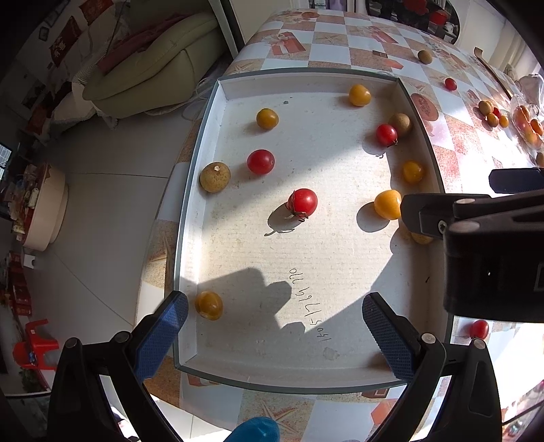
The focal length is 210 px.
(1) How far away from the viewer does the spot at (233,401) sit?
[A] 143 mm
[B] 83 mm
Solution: [A] 143 mm
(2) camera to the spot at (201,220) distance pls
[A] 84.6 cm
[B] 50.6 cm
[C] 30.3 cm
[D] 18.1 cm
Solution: [D] 18.1 cm
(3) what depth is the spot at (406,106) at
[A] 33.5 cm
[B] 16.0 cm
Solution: [B] 16.0 cm
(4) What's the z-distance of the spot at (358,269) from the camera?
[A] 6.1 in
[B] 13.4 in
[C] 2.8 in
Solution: [A] 6.1 in
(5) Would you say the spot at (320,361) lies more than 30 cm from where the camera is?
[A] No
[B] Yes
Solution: [A] No
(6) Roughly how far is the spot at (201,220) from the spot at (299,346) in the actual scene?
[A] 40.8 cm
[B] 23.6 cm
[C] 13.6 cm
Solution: [C] 13.6 cm
